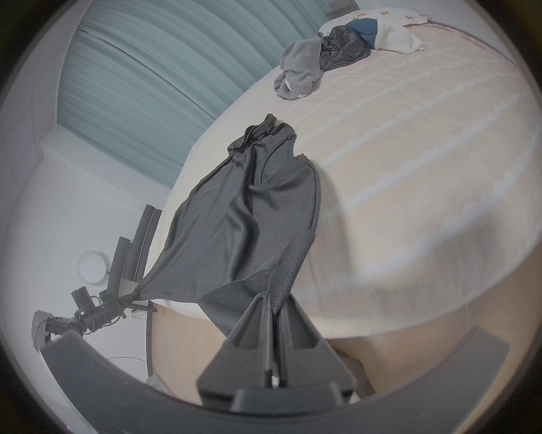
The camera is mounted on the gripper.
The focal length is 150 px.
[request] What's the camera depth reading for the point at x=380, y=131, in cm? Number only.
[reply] 15.0
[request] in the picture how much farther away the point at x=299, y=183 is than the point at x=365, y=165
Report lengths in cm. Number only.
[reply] 4.0
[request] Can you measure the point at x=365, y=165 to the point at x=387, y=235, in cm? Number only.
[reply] 8.9
